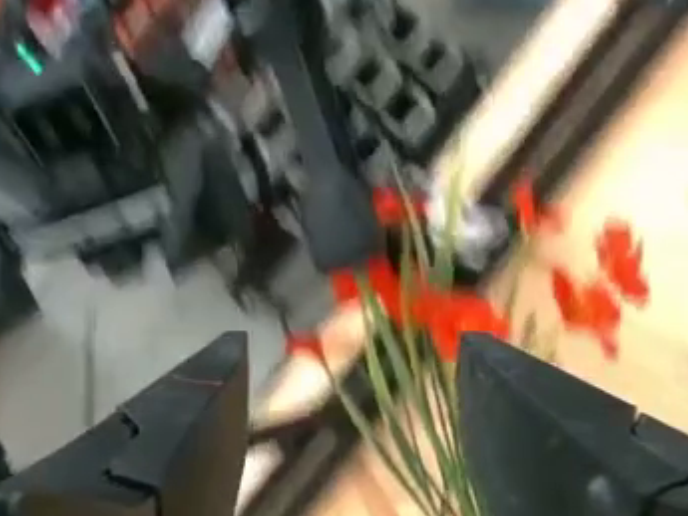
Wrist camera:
**Question:** Roughly how much farther back than point column 453, row 321 is point column 483, row 186? No need to be exact.
**Answer:** 14 inches

**Question:** Is point column 10, row 473 more distant from the camera than 49 inches? Reply YES or NO.
**Answer:** NO

**Question:** Depth estimate for point column 543, row 248, please. No need to be exact.
**Answer:** 23 inches

